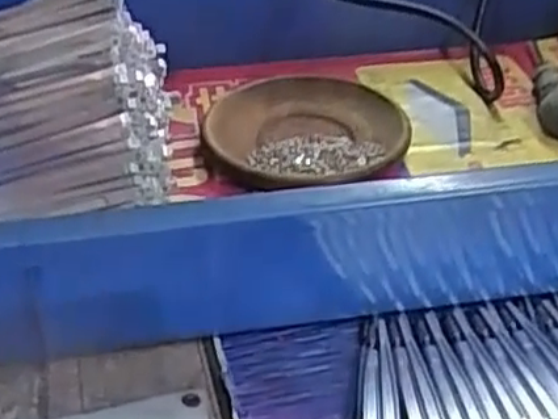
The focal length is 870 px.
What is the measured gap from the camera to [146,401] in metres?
0.344

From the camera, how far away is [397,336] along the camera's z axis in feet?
1.200

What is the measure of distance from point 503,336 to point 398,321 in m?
0.045

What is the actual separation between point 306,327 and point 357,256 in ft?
0.145

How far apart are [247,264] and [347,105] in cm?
19.3

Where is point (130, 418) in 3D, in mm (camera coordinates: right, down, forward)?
(-58, 81, 334)

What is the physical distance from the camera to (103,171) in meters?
0.404

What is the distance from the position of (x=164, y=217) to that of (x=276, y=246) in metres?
0.047

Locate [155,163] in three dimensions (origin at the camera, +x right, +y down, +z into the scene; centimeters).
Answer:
(-6.0, -2.2, 41.9)

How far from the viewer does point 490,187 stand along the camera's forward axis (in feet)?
1.129

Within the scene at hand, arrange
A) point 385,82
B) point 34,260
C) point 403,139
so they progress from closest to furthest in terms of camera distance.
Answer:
1. point 34,260
2. point 403,139
3. point 385,82

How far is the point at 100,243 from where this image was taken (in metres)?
0.321

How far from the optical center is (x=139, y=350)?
1.228 feet

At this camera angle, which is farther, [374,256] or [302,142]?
[302,142]

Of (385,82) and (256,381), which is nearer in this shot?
(256,381)

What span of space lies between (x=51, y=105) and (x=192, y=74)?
159 millimetres

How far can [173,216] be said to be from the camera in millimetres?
323

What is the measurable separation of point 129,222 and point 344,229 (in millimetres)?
84

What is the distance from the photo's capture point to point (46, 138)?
1.351ft

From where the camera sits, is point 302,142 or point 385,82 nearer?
point 302,142

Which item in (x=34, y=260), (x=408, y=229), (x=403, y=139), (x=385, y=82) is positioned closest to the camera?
(x=34, y=260)

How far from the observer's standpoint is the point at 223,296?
357 millimetres

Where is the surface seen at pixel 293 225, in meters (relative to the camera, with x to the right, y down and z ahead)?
(0.006, 0.006, 0.334)
